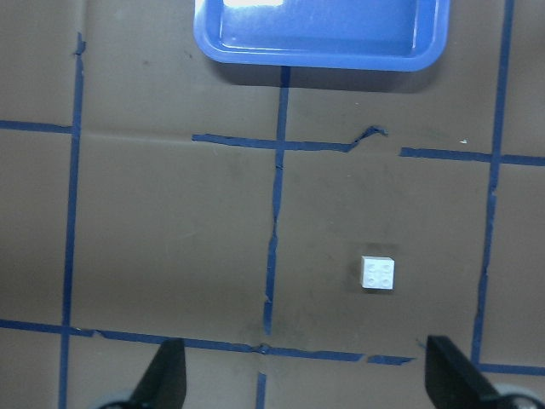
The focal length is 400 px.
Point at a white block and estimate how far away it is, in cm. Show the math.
Position in the image: (377, 268)
Edges: (376, 288), (378, 257)
Span in the image = √((378 − 376)² + (288 − 257)²) = 31 px
Real span ≈ 3.3 cm
Depth = focal length × real span / span in the image = 400 × 3.3 / 31 = 42.6 cm
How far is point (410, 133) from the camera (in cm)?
44.0
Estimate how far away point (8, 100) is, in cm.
46.3
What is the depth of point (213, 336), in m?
0.462
